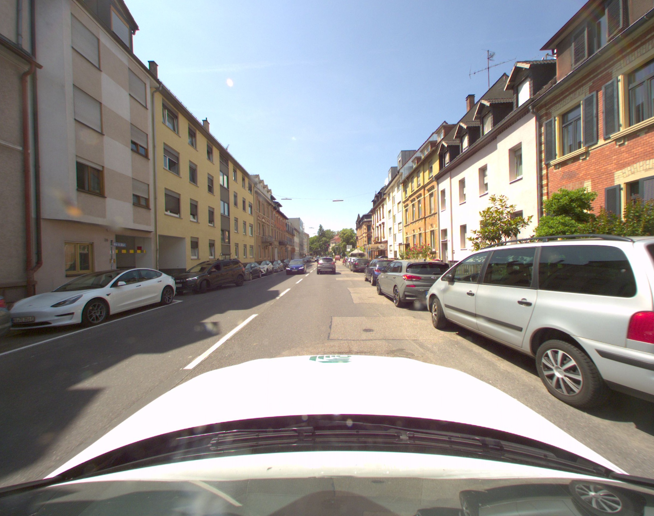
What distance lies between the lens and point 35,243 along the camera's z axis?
8.73m

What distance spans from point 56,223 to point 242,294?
23.1 ft

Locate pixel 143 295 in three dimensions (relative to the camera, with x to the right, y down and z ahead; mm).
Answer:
(-5944, 1194, 8371)

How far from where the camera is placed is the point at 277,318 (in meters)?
6.68

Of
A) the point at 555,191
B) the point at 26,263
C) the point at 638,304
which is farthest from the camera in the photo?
the point at 555,191

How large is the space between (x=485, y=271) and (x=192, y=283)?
1225 cm

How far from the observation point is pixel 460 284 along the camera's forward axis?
4.58 meters

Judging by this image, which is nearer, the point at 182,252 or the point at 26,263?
the point at 26,263

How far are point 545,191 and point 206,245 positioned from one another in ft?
71.3

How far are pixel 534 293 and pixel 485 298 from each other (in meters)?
0.89

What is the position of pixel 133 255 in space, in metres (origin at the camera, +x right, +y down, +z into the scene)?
(-11.08, -0.16, 14.76)

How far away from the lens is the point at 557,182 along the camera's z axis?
33.6ft

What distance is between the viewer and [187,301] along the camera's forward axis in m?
10.6

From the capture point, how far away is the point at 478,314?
12.9ft

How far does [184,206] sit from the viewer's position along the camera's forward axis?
18043mm

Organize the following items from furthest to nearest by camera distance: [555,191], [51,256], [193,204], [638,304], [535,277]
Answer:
1. [193,204]
2. [555,191]
3. [51,256]
4. [535,277]
5. [638,304]

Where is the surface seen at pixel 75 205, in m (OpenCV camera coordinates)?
(-9.40, -1.94, 9.67)

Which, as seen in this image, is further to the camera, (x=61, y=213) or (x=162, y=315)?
(x=61, y=213)

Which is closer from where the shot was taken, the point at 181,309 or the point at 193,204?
the point at 181,309

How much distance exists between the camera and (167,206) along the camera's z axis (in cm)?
1632

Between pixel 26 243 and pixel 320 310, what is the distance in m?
9.92

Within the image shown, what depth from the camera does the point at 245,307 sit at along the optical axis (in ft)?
27.5

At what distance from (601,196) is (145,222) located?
1912cm
